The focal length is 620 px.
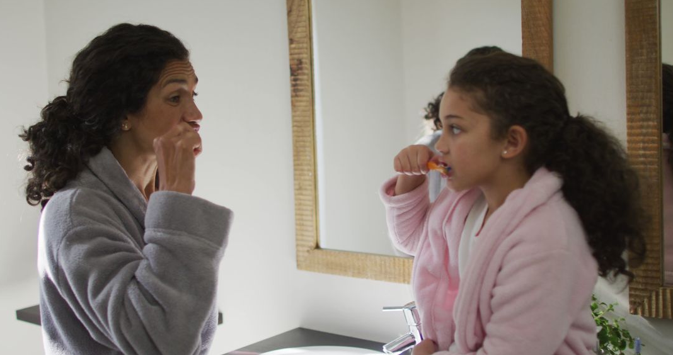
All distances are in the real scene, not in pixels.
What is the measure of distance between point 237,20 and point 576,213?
1.33 metres

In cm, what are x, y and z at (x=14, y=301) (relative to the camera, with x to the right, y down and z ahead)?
(-121, 46, 231)

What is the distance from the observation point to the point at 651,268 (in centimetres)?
124

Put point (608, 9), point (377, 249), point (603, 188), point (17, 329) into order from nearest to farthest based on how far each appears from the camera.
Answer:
point (603, 188)
point (608, 9)
point (377, 249)
point (17, 329)

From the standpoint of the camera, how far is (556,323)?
77 cm

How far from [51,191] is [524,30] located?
1.00m

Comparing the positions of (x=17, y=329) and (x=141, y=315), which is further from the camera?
(x=17, y=329)

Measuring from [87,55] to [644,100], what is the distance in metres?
1.06

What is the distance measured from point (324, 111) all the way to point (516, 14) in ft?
1.91

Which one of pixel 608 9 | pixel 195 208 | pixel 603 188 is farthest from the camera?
pixel 608 9

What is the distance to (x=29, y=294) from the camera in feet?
7.76

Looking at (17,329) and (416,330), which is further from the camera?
(17,329)

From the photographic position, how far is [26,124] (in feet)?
7.69

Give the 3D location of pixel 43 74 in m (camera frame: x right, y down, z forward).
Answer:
(-1.15, -0.40, 2.42)

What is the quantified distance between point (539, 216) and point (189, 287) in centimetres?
51

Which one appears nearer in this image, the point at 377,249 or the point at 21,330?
the point at 377,249

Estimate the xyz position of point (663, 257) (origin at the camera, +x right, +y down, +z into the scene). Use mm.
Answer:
(655, 161, 1237)

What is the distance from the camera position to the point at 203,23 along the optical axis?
77.4 inches

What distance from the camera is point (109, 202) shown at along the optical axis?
103 cm

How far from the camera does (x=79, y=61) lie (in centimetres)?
108

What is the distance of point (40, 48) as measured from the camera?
7.87 ft

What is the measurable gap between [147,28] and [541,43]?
0.81 meters

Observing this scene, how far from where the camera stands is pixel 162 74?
1090 mm
